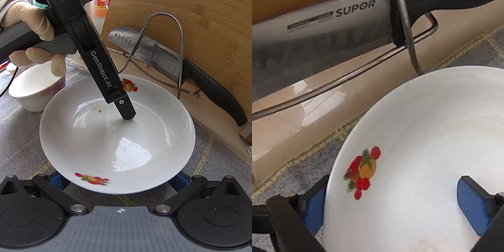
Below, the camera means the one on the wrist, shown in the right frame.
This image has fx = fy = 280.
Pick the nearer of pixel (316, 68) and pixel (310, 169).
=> Pixel (316, 68).
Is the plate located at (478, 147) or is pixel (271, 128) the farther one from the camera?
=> Pixel (271, 128).
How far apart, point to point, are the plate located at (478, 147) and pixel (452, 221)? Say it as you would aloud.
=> Five centimetres.
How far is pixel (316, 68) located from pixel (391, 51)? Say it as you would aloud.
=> Five centimetres.
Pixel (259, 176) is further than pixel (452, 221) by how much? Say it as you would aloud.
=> Three centimetres.
